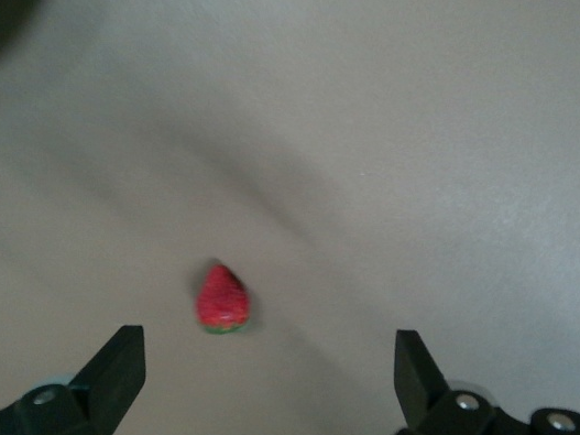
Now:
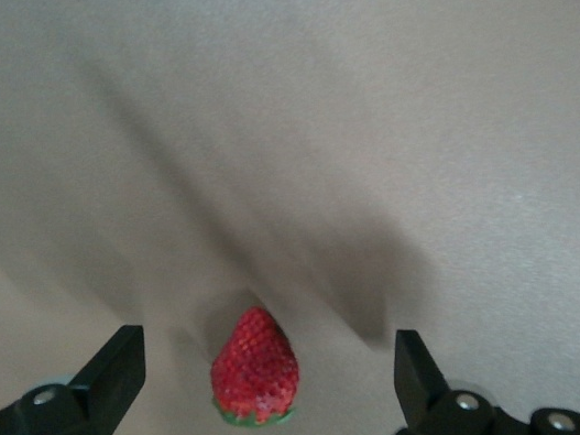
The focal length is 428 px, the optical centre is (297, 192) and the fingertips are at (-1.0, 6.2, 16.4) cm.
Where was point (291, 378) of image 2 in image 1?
[243, 301]
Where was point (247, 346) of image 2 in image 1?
[212, 285]
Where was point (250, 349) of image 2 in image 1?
[214, 286]
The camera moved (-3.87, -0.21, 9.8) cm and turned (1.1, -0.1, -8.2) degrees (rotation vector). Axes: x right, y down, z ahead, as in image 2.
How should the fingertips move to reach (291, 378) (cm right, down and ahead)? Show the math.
Same point in image 1: (243, 301)
Lens distortion: small
Corrected for the turn = (243, 301) rotated by (-1.1, 0.1, 8.2) degrees = (228, 301)
Disparity in y = 301 - 378 = -77 px
Pixels from centre = 301 - 192 = 109 px
Depth = (focal length × move down - pixels from centre × move ahead) / disparity = (428 × (-0.21) - 109 × 9.8) / (-77) = (-89.88 - 1068.2) / (-77) = -1158.08 / (-77) = 15.0 cm
Right of the camera = (x - centre x) × depth / focal length = (291 - 297) × 15.0 / 428 = -0.2 cm
Down from the camera = (y - centre y) × depth / focal length = (378 - 192) × 15.0 / 428 = 6.5 cm
Offset = (right, down, depth) - fingertips = (-0.2, 6.5, 15.0) - (-1.0, 6.2, 16.4) = (0.8, 0.3, -1.4) cm
Between the fingers? yes
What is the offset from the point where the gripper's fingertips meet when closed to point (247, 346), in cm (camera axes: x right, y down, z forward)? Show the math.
Same point in image 1: (212, 285)
Lens distortion: small
Corrected for the turn = (212, 285) rotated by (-1.1, 0.1, 8.2) degrees = (199, 280)
Disparity in y = 280 - 346 = -66 px
Pixels from centre = 280 - 192 = 88 px
Depth = (focal length × move down - pixels from centre × move ahead) / disparity = (428 × (-0.21) - 88 × 9.8) / (-66) = (-89.88 - 862.4) / (-66) = -952.28 / (-66) = 14.4 cm
Right of the camera = (x - centre x) × depth / focal length = (247 - 297) × 14.4 / 428 = -1.7 cm
Down from the camera = (y - centre y) × depth / focal length = (346 - 192) × 14.4 / 428 = 5.2 cm
Offset = (right, down, depth) - fingertips = (-1.7, 5.2, 14.4) - (-1.0, 6.2, 16.4) = (-0.7, -1.0, -2.0) cm
Between the fingers? maybe
